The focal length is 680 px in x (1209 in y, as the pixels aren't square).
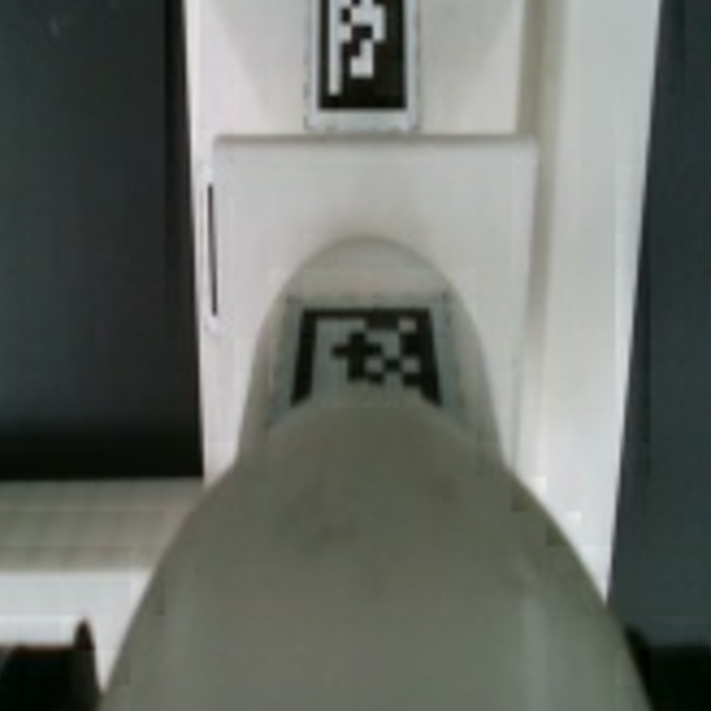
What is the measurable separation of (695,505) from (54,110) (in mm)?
193

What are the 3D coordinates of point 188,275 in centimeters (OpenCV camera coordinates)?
(-4.6, -1.3, 18.7)

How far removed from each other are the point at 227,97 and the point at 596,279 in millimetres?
90

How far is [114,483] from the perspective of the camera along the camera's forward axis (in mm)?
198

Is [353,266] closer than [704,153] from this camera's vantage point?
Yes

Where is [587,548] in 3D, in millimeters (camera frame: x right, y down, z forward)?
(58, 27, 178)

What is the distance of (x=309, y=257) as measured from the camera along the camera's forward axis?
122mm

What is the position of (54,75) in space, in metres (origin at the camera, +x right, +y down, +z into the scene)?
(-0.079, -0.041, 0.174)

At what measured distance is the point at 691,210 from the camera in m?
0.193

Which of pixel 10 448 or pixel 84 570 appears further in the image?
pixel 10 448

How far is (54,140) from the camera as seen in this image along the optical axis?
178 millimetres

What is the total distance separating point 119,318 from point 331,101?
73mm

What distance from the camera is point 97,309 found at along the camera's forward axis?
0.188 m

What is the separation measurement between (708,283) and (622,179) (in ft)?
0.182

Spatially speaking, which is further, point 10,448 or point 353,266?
point 10,448

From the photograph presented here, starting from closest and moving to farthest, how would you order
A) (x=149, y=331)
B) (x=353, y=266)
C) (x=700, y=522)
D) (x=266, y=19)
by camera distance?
1. (x=353, y=266)
2. (x=266, y=19)
3. (x=149, y=331)
4. (x=700, y=522)

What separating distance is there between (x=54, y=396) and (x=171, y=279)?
0.040m

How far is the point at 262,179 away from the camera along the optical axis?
0.120 m

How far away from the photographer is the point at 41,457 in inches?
7.71

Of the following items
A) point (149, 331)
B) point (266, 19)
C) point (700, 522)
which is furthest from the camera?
point (700, 522)

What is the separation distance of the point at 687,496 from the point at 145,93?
16.9 centimetres

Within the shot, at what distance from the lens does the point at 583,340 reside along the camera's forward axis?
0.546 ft

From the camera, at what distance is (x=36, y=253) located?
0.183 meters
